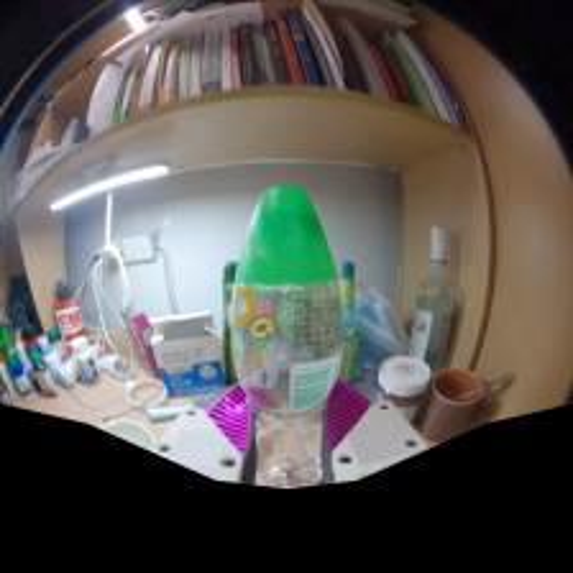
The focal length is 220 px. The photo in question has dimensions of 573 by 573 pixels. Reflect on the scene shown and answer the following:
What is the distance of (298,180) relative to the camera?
551mm

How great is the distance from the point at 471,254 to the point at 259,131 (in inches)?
14.82

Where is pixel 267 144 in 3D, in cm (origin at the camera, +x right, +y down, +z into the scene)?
(-3.2, -23.4, 31.9)

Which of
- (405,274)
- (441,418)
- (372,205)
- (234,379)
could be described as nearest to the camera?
(441,418)

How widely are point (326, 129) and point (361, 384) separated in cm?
44.3

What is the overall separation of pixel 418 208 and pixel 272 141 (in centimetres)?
32.5

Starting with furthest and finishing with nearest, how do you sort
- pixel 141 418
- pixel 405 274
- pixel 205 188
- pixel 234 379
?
pixel 205 188 > pixel 405 274 > pixel 234 379 > pixel 141 418

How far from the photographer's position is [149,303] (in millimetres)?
577

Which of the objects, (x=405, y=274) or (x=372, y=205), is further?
(x=372, y=205)

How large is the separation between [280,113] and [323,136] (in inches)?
4.04

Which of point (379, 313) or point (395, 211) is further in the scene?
point (395, 211)

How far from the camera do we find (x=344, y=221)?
1.899ft

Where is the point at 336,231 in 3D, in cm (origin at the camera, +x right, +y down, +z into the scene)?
(13.4, -14.5, 58.3)

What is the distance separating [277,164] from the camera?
0.541 metres

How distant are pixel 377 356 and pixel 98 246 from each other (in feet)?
2.743

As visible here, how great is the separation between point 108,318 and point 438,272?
898 mm

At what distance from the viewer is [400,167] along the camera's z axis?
0.412 meters

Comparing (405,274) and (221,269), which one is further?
(221,269)

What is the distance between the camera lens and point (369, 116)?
8.11 inches

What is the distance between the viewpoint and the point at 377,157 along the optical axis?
0.367 metres

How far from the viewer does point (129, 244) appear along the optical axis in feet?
1.713

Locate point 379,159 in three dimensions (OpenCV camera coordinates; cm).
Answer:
(19.1, -25.8, 37.8)

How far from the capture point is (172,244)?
1.815 ft
